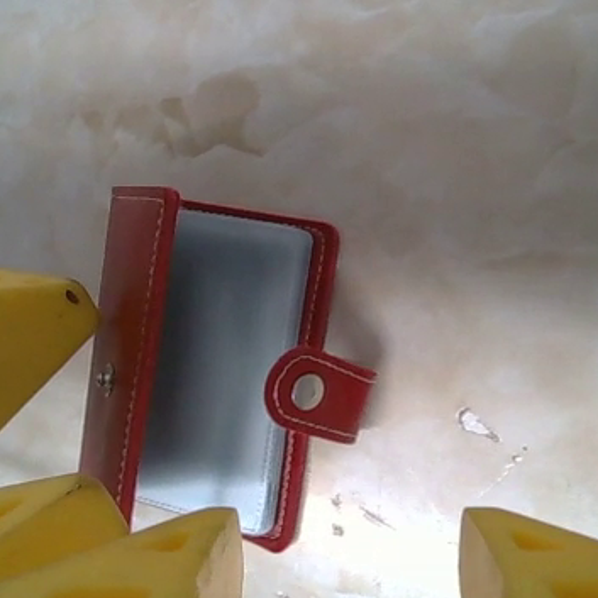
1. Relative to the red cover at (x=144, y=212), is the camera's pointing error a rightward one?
yes
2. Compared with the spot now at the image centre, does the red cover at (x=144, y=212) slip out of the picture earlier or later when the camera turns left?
later
